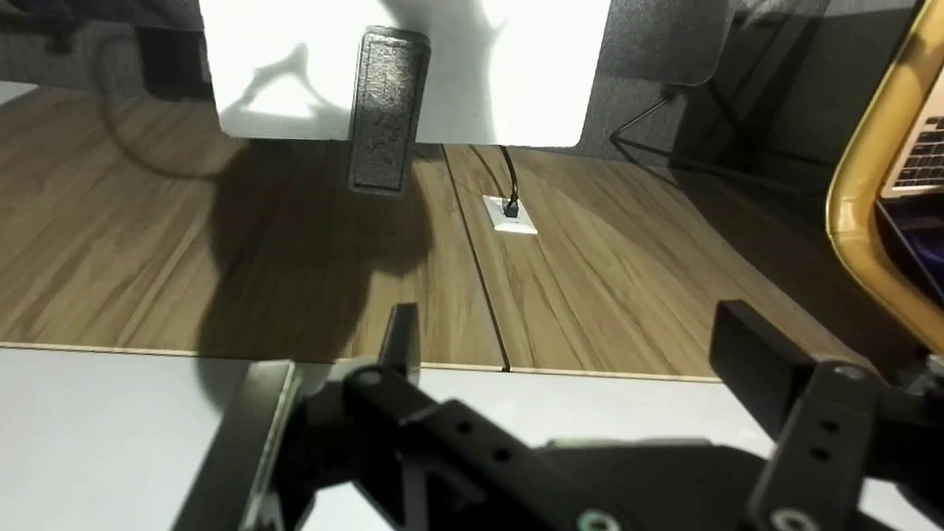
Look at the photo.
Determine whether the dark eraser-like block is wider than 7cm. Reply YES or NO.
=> NO
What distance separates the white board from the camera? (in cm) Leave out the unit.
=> 44.9
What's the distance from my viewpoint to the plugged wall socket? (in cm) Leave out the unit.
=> 101.3
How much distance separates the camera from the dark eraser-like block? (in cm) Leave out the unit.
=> 42.0
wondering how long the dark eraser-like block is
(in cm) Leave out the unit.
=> 12.6
